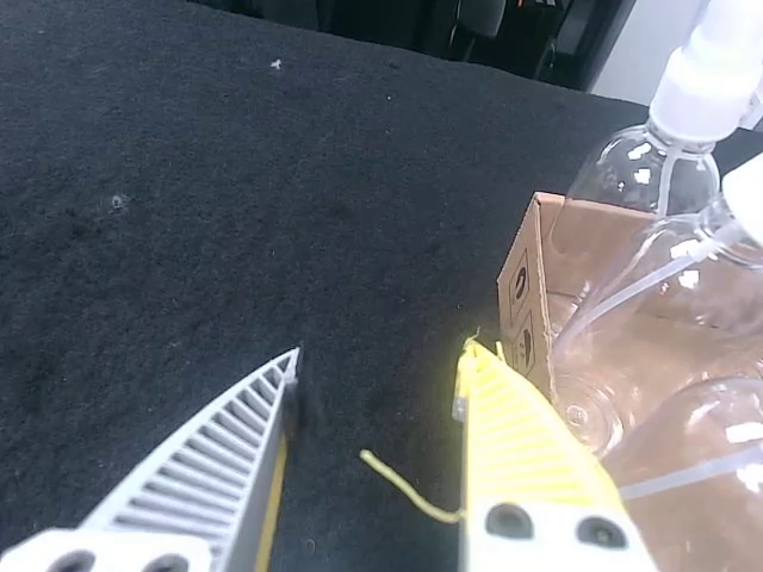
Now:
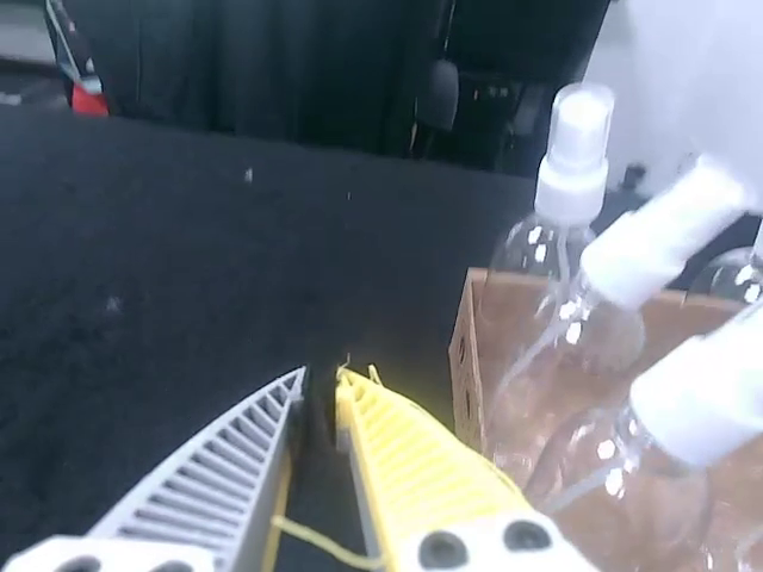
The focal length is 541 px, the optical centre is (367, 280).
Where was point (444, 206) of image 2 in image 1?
[495, 119]
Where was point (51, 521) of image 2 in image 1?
[46, 440]
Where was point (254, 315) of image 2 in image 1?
[276, 226]
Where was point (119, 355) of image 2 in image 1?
[124, 260]
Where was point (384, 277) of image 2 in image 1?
[424, 194]
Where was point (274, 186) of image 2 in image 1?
[304, 80]
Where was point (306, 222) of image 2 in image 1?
[339, 125]
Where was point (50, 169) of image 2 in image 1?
[52, 43]
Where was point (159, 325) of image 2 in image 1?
[169, 230]
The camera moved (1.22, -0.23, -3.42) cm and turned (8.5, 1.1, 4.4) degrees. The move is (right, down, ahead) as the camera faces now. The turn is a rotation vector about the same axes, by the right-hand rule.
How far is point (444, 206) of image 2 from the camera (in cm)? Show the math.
Same point in image 1: (495, 119)
Lens distortion: small
Corrected for the turn = (495, 119) rotated by (-8.5, -1.1, -4.4) degrees = (471, 195)
Parallax in x = 471 − 444 = 27 px
Pixels from centre = 471 − 367 = 104 px
Depth = (focal length × move right − pixels from centre × move ahead) ÷ parallax = (541 × 1.22 − 104 × (-3.42)) ÷ 27 = (660.02 − (-355.68)) ÷ 27 = 1015.7 ÷ 27 = 37.6 cm
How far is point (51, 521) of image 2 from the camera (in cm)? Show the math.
Same point in image 1: (46, 440)
Lens distortion: small
Corrected for the turn = (46, 440) rotated by (-8.5, -1.1, -4.4) degrees = (29, 562)
Parallax in y = 562 − 521 = 41 px
Pixels from centre = 562 − 280 = 282 px
Depth = (focal length × move down − pixels from centre × move ahead) ÷ parallax = (541 × (-0.23) − 282 × (-3.42)) ÷ 41 = (-124.43 − (-964.44)) ÷ 41 = 840.01 ÷ 41 = 20.5 cm
